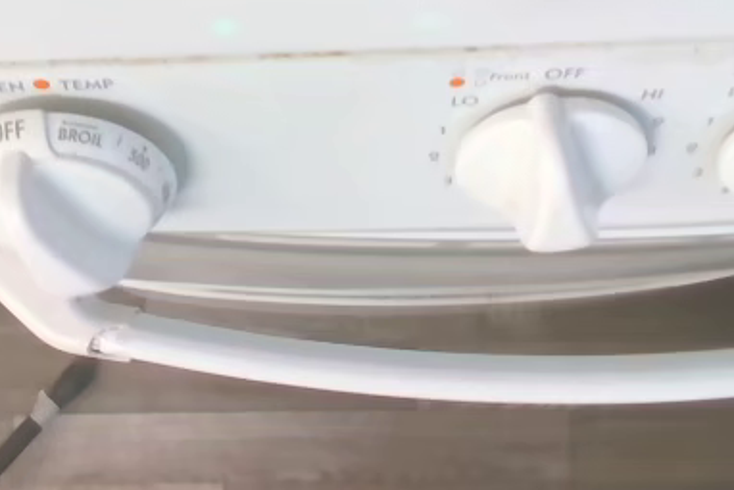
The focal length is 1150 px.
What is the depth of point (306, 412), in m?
1.147
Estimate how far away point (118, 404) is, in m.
1.156
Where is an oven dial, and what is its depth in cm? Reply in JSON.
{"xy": [58, 195], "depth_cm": 29.8}
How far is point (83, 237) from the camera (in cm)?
30.8
